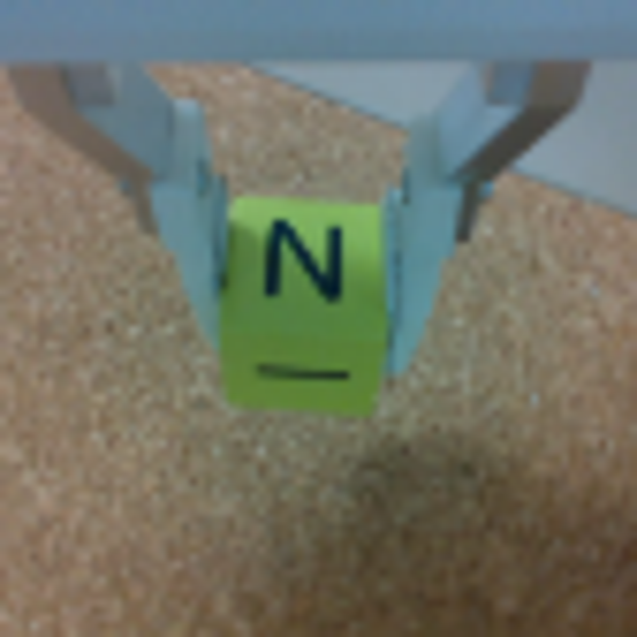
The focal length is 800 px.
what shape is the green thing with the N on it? Roughly a cube
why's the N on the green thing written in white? It isn't white, it's dark ink.
Give an estimate of the distance between point [163, 276] and the yellow block at [314, 307]. Roughly 0.139 m
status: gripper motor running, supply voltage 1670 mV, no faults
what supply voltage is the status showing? 1670 mV
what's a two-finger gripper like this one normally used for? It's used to grasp and hold objects so they can be moved.
What's the camera's distance to point [94, 291]? Roughly 0.295 m
